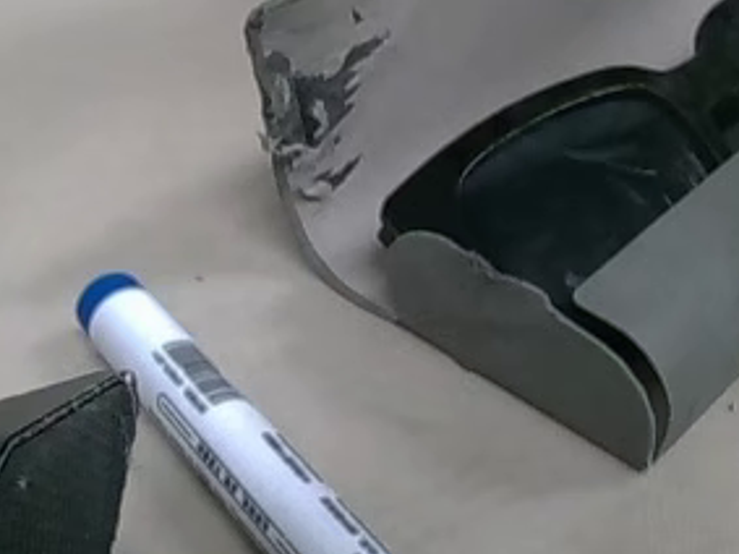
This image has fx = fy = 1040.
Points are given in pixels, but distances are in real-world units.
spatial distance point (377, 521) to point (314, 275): 6.5 cm.
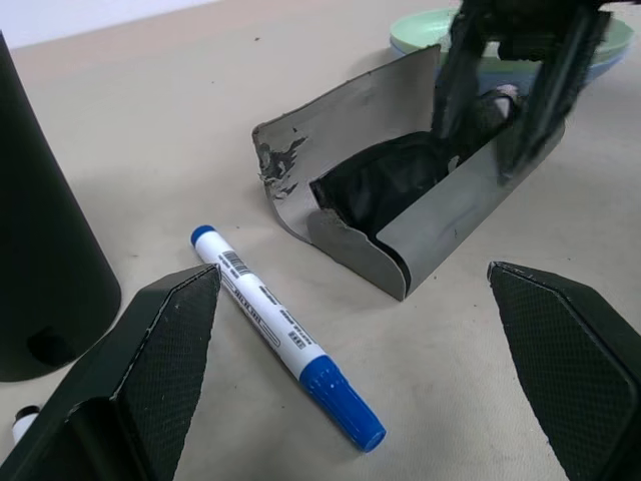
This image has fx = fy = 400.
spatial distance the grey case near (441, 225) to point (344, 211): 4.3 cm.
